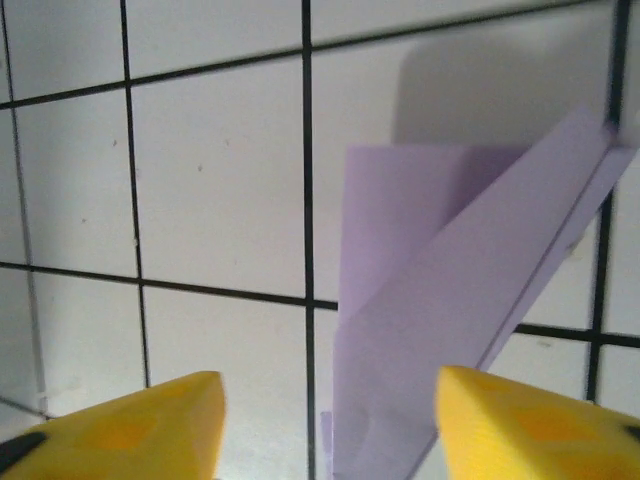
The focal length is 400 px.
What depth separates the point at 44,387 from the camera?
0.844 ft

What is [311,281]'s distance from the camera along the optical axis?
0.163 meters

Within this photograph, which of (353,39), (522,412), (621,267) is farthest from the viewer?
(353,39)

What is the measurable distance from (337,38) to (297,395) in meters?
0.146

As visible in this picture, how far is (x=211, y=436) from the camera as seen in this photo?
85mm

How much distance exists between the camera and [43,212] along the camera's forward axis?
23.5 cm

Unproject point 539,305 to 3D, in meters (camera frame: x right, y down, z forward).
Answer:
(0.072, 0.020, 0.128)

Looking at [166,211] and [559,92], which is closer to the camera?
[559,92]

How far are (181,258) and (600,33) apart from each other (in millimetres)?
181

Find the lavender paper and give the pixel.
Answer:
(440, 301)

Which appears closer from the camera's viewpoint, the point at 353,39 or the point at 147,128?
the point at 353,39

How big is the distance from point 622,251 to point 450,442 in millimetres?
81

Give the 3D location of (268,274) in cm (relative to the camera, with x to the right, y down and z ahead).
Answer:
(-2.2, 1.3, 17.2)

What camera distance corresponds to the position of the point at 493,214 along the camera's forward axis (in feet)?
0.412

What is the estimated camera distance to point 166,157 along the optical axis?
18.8 centimetres

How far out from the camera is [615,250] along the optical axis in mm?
118

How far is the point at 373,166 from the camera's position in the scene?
0.479ft

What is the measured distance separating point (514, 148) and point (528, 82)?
0.066ft
